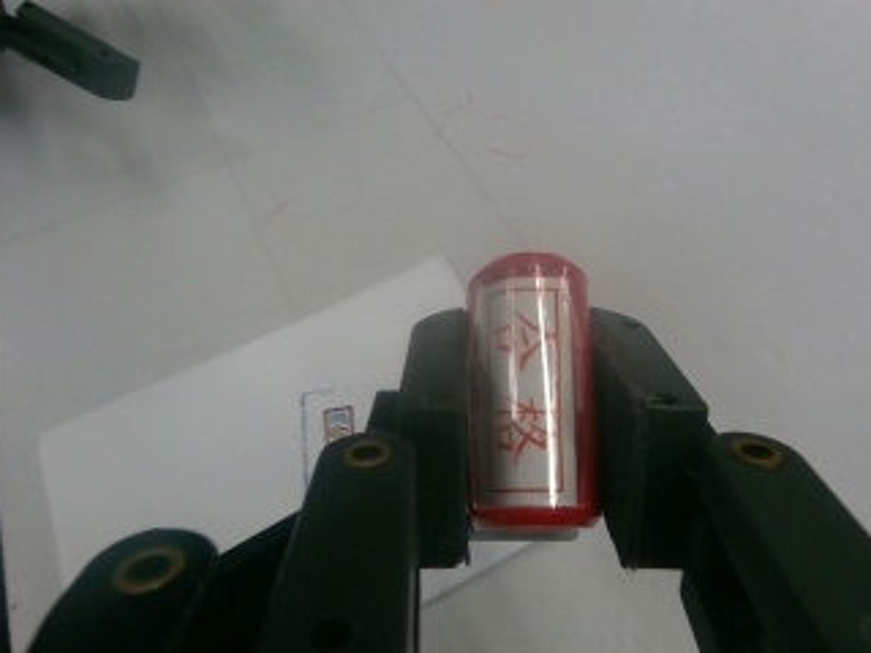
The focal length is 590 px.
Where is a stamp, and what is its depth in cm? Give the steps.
Pixel: (529, 390)
Edge pixels: (526, 253), (536, 534)
Span in pixels = sqrt((536 - 526)^2 + (534 - 253)^2) = 281 px
Physical span: about 4.4 cm
Depth = focal length * physical span / span in pixels = 590 * 4.4 / 281 = 9.2 cm
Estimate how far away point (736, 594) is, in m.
0.06
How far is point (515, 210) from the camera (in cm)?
24.4
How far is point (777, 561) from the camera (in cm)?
5.4
